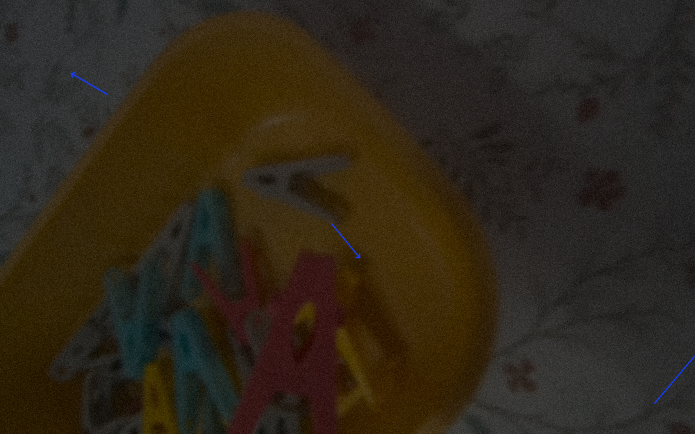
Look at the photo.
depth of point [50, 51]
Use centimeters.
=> About 27.7 centimetres.
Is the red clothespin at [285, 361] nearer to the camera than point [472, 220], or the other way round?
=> The red clothespin at [285, 361].
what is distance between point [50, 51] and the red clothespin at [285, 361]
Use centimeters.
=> About 29.2 centimetres.
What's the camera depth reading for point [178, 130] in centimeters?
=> About 19.2 centimetres.
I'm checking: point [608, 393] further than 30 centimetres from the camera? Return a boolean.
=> False
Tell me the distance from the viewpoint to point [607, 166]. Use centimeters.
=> About 17.8 centimetres.
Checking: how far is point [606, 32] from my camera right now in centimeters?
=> About 18.4 centimetres.
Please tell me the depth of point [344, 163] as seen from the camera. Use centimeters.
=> About 20.4 centimetres.
